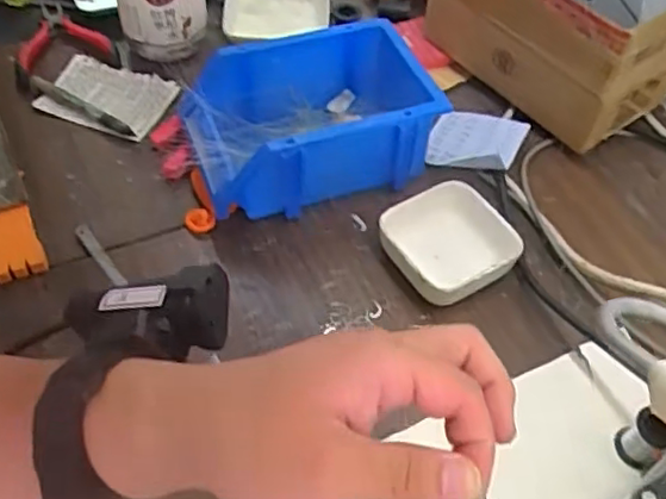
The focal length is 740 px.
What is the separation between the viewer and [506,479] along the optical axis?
0.461 m

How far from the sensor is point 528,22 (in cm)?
58.9

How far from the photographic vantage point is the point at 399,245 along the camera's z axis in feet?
1.734

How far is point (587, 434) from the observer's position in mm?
480

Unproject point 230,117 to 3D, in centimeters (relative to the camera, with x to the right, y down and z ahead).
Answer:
(-8.1, -10.5, 58.8)

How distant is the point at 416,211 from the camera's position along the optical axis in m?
0.555

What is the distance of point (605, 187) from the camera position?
61.3 centimetres

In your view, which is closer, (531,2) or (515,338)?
(515,338)

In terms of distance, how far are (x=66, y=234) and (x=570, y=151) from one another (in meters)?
0.419

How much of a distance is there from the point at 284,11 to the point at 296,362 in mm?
494

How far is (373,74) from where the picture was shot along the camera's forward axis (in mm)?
610

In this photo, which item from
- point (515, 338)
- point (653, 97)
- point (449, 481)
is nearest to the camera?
point (449, 481)

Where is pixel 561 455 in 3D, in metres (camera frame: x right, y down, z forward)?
(0.145, 0.131, 0.472)

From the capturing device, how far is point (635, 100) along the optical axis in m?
0.617

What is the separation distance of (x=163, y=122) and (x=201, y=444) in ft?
1.207

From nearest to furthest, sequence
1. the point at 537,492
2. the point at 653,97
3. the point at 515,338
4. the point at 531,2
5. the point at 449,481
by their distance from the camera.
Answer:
the point at 449,481 < the point at 537,492 < the point at 515,338 < the point at 531,2 < the point at 653,97

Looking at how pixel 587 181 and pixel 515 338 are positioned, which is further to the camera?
pixel 587 181

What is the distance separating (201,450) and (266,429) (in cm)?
2.8

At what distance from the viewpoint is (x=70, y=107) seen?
0.618 m

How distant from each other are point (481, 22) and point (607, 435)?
0.354 meters

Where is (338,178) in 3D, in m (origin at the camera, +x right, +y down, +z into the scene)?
(0.005, -0.055, 0.567)

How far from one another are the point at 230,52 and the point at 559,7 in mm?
258

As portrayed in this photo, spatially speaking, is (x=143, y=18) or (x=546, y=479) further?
(x=143, y=18)
